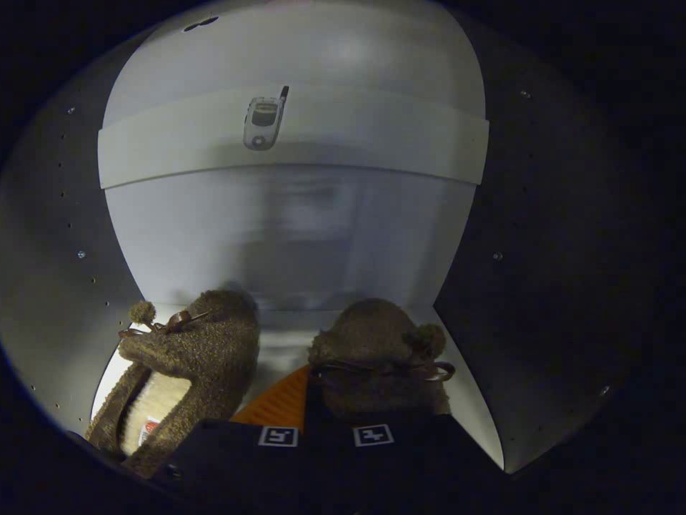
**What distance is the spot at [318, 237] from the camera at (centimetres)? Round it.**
around 18 centimetres

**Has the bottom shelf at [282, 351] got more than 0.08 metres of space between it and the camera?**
yep

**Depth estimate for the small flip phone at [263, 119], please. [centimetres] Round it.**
around 12 centimetres

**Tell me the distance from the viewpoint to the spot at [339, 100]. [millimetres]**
around 120 millimetres

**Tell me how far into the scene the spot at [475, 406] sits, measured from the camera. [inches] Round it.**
around 5 inches

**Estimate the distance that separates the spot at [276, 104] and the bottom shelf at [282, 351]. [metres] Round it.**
around 0.22 metres

